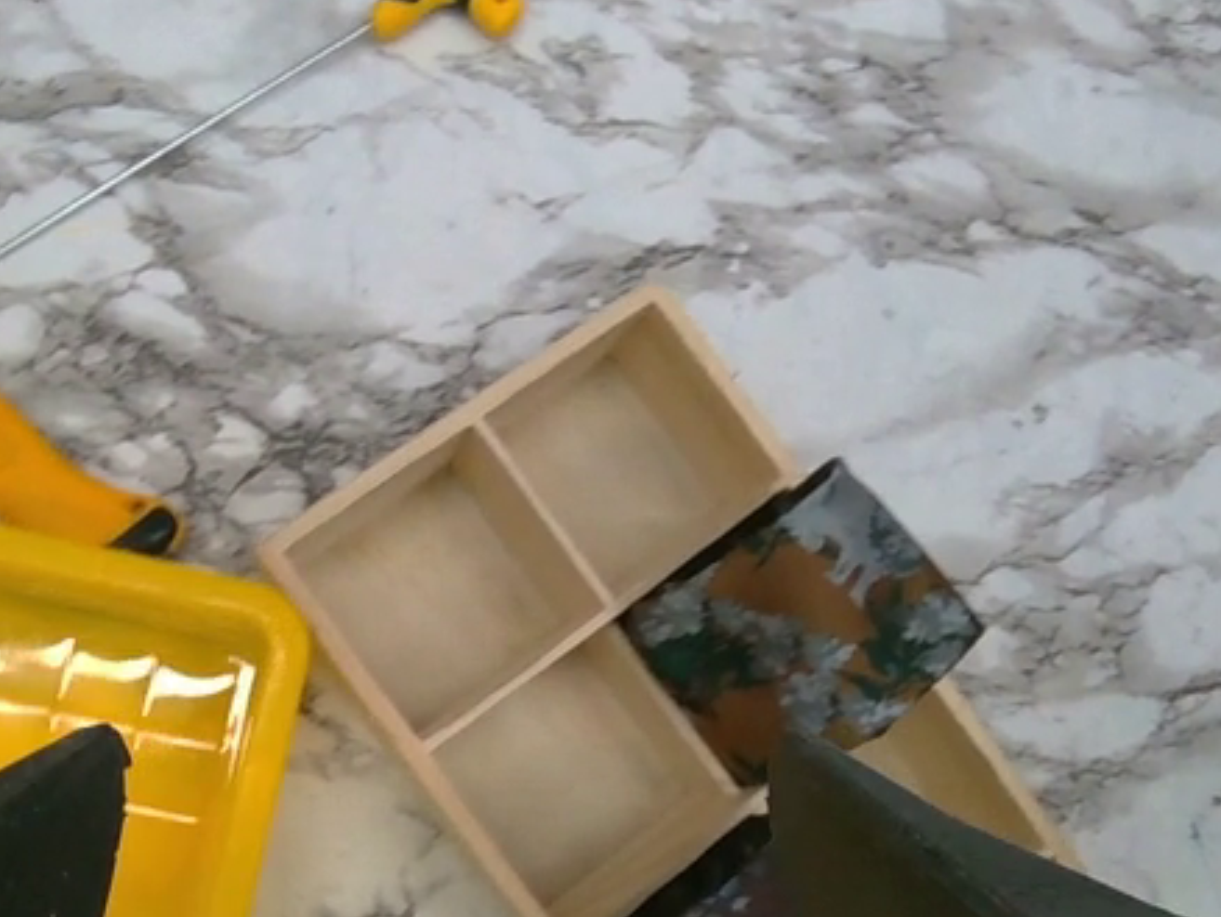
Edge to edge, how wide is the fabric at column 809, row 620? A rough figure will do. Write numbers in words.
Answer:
Eight centimetres.
